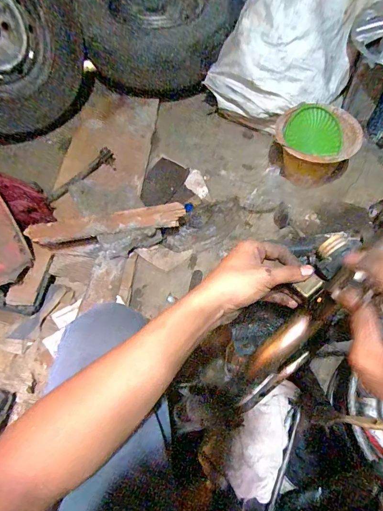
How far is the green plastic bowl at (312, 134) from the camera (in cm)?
95.5
